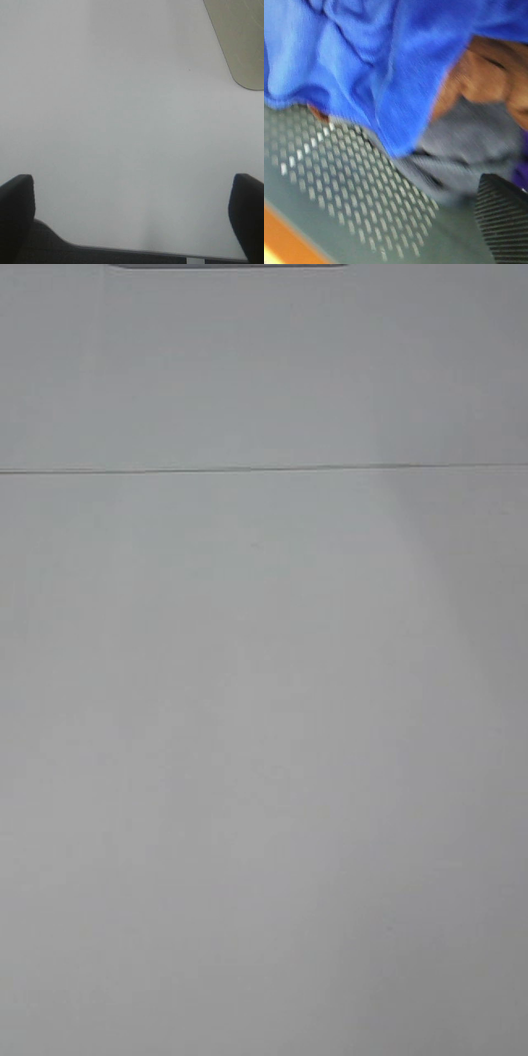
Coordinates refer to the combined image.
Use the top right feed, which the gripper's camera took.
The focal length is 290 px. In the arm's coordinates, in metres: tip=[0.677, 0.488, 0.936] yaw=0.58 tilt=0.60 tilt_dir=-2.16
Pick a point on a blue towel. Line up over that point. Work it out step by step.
Blue towel: at (354, 48)
Where the gripper would land: (461, 76)
Offset right in the picture ≈ -0.082 m
Offset up in the picture ≈ 0.011 m
Picture right, in the arm's axes = (cos(yaw), sin(yaw)) = (cos(0.58), sin(0.58)) = (0.836, 0.548)
Picture up, in the arm's axes = (-sin(yaw), cos(yaw)) = (-0.548, 0.836)
Move = offset right * picture right + offset up * picture up = -0.082 * (0.836, 0.548) + 0.011 * (-0.548, 0.836) = (-0.075, -0.036) m
New position = tip + move = (0.677, 0.488) + (-0.075, -0.036) = (0.602, 0.452) m
Length of the move = sqrt((-0.075)^2 + (-0.036)^2) = 0.083 m
Already lined up (within 0.02 m)? 0.083 >= 0.02, so no
